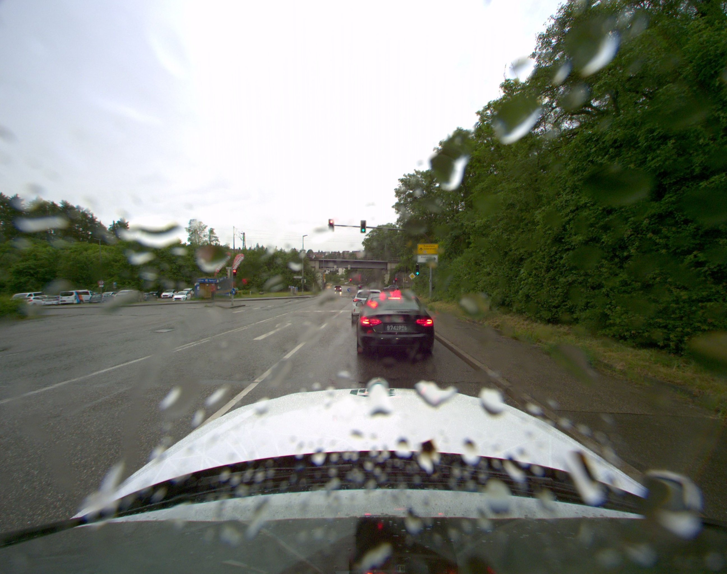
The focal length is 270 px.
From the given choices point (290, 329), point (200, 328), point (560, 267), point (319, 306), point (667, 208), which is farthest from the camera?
point (319, 306)

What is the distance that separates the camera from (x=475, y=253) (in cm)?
1369

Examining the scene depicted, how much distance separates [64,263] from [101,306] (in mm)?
31406

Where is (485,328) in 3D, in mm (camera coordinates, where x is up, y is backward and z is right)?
(-1519, -9653, 4134)

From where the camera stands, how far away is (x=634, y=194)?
6.14m

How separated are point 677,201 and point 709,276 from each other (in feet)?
4.34

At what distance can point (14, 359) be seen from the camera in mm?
6334

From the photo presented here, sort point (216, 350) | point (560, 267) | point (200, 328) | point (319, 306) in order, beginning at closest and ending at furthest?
point (216, 350) < point (560, 267) < point (200, 328) < point (319, 306)

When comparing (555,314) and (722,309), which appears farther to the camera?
(555,314)

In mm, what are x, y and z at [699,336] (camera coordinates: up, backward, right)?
(-790, -4238, 5157)

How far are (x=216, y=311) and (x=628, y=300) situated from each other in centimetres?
2033

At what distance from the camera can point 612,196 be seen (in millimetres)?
5820

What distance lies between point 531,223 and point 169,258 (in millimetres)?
64970

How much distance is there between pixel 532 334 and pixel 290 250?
6948 cm

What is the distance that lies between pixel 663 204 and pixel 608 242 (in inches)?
46.4

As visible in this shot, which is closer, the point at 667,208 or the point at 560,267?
the point at 667,208

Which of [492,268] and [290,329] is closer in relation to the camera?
[290,329]

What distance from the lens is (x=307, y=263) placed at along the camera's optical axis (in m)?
66.8

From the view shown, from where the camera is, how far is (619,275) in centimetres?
556

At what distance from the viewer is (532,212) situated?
31.7 ft

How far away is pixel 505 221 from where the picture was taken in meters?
10.8

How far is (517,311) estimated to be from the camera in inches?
400

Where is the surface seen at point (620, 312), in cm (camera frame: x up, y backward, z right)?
(-54, -555, 515)
